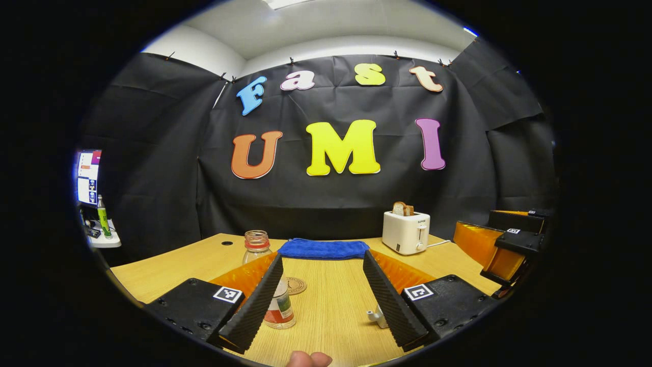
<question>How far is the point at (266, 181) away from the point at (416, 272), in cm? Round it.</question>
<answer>78</answer>
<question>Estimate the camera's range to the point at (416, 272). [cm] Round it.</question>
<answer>9</answer>
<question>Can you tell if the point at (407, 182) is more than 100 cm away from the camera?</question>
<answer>Nope.</answer>
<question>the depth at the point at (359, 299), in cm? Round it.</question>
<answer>26</answer>
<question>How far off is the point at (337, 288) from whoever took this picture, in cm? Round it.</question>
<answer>32</answer>
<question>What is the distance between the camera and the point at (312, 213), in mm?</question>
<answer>725</answer>
